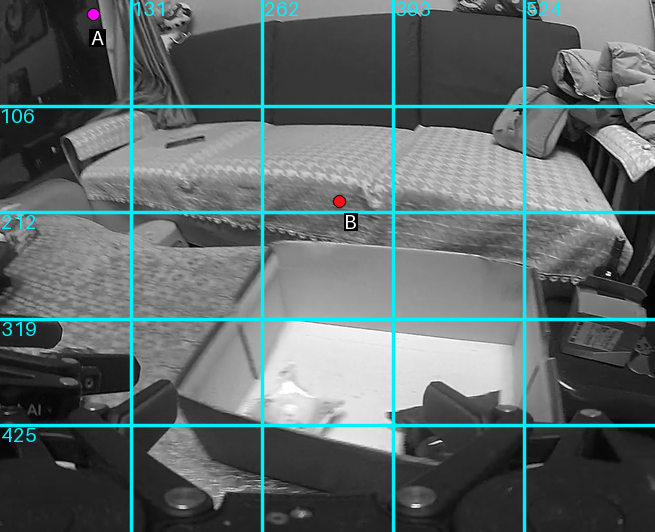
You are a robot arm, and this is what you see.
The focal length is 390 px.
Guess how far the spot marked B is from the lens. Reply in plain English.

Roughly 41.6 inches from the viewpoint.

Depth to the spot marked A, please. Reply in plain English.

The depth is 62.8 inches.

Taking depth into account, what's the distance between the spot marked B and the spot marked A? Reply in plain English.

About 76.1 inches, straight-line.

